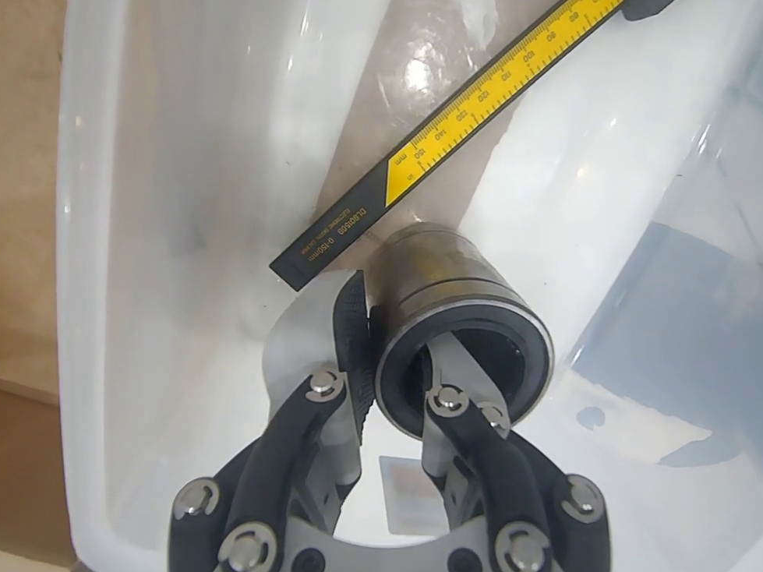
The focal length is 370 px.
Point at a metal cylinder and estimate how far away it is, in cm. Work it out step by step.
Pixel: (457, 294)
Edges: (376, 334), (540, 320)
Apparent size = sqrt((540 - 376)^2 + (334 - 320)^2) = 165 px
Real size ≈ 4.9 cm
Distance from the camera = focal length * real size / apparent size = 370 * 4.9 / 165 = 11.0 cm
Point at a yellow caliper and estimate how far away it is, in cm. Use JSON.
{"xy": [496, 83], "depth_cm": 12.9}
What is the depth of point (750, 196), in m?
0.160
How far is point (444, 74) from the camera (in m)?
0.134
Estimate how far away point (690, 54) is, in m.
0.140
